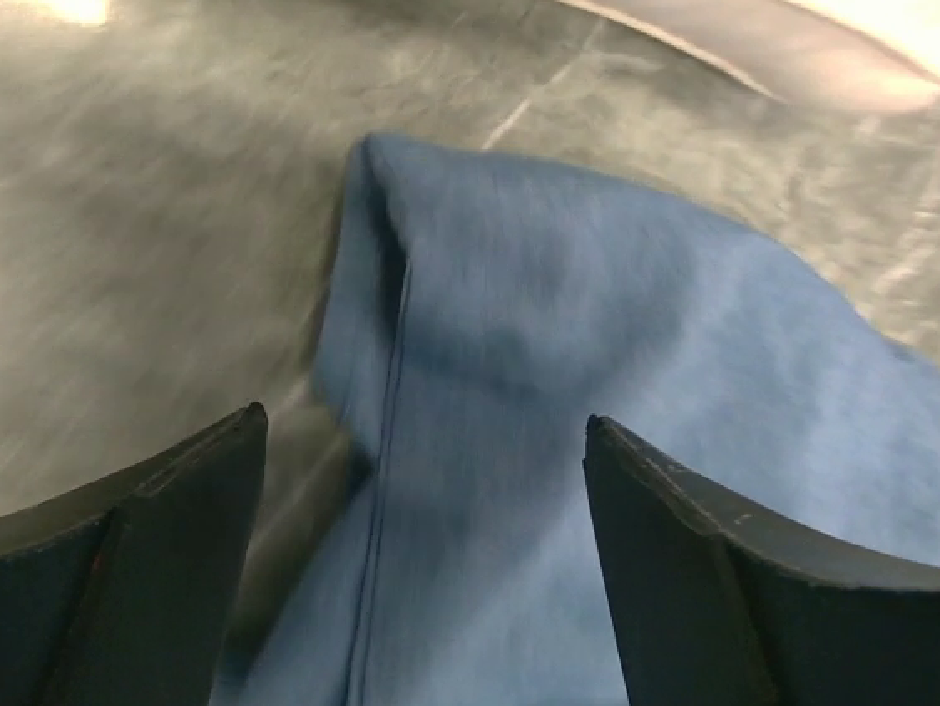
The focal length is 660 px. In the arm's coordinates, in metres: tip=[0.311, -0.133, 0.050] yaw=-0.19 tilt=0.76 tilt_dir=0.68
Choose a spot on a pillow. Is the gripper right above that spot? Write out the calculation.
Pillow: pixel (863, 27)
Going straight down, the gripper lands at: (367, 382)
Gap right in the image ≈ 0.086 m
Gap up in the image ≈ 0.086 m
Image right, in the arm's axes = (cos(yaw), sin(yaw)) = (cos(-0.19), sin(-0.19)) = (0.982, -0.189)
Image up, in the arm's axes = (-sin(yaw), cos(yaw)) = (0.189, 0.982)
Move = gap right * image right + gap up * image up = 0.086 * (0.982, -0.189) + 0.086 * (0.189, 0.982) = (0.101, 0.068) m
Target = tip + move = (0.311, -0.133) + (0.101, 0.068) = (0.412, -0.065) m
Length of the move = sqrt(0.101^2 + 0.068^2) = 0.122 m
Lined up (within 0.02 m)? 0.122 >= 0.02, so no
